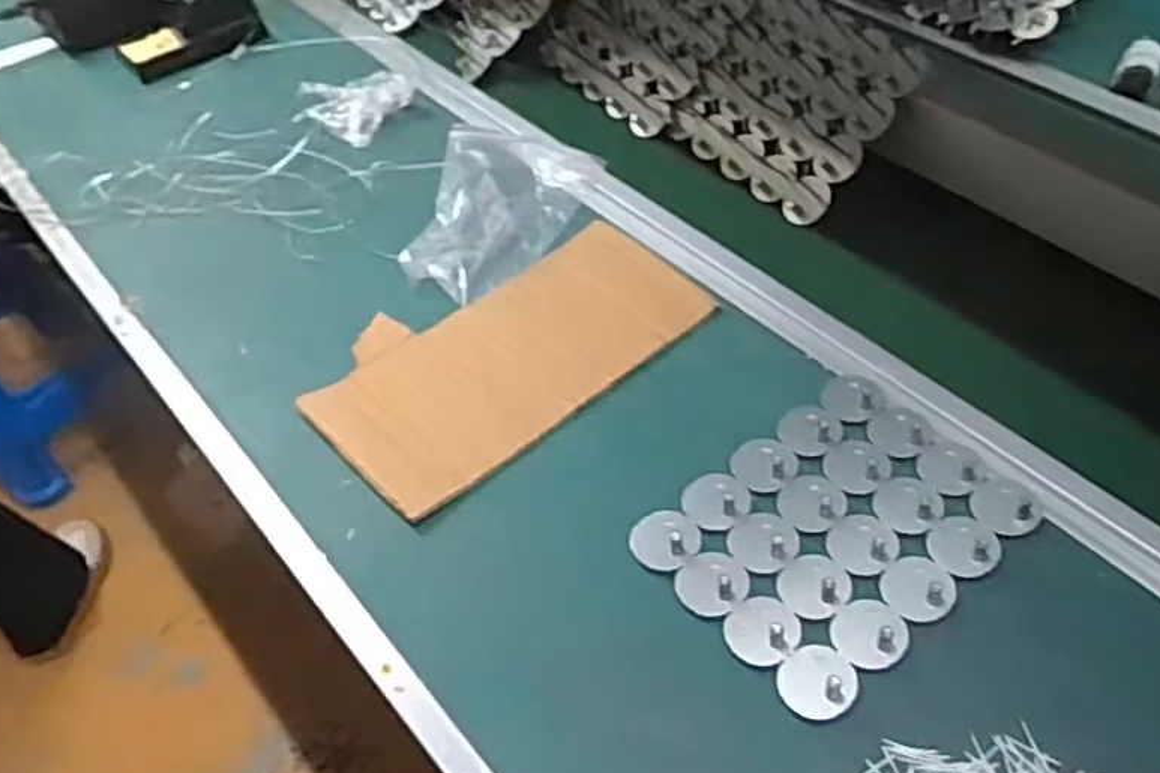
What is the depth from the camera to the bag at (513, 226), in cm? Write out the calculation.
Edge pixels: (531, 139), (460, 305)
Actual size parallel to the image plane ≈ 16.0 cm
Apparent size = √((531 − 460)² + (305 − 139)²) = 181 px
Focal length ≈ 940 px
Distance = focal length × actual size ÷ apparent size = 940 × 16.0 ÷ 181 = 83.1 cm
